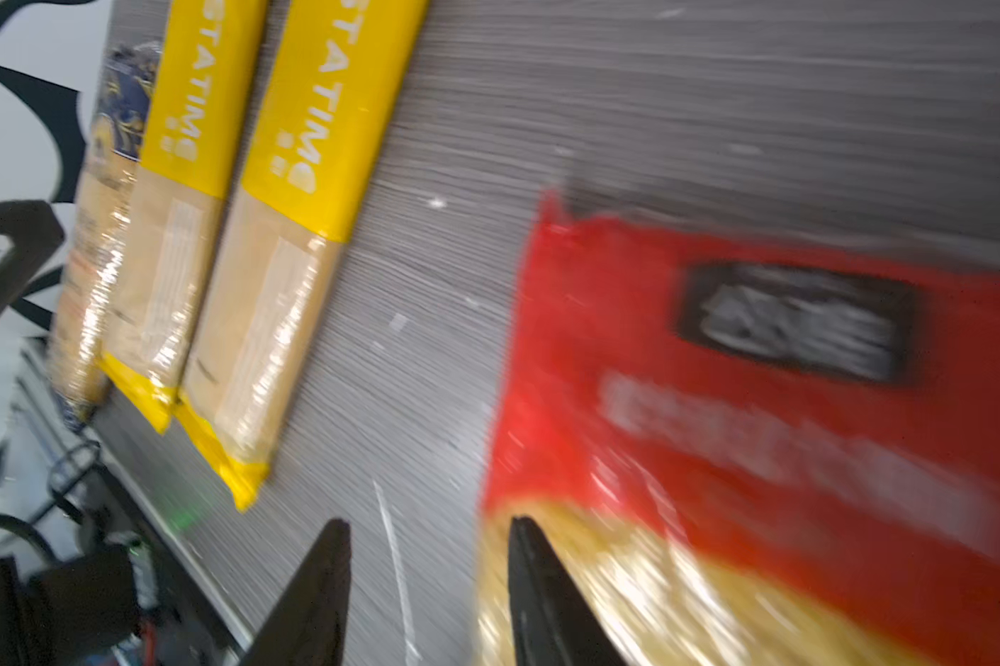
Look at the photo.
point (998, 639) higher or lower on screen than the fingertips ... lower
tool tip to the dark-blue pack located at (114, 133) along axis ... 29.3 cm
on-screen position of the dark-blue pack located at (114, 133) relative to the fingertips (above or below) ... above
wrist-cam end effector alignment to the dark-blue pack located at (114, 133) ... left: 24.0 cm, up: 1.3 cm
